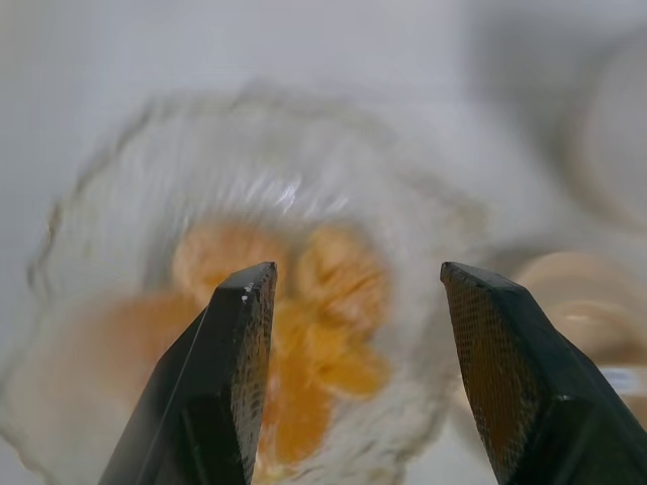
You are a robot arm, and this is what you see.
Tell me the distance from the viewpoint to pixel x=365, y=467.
20.2 cm
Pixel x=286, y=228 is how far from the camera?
23.7 cm
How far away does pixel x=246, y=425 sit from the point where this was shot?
6.9 cm
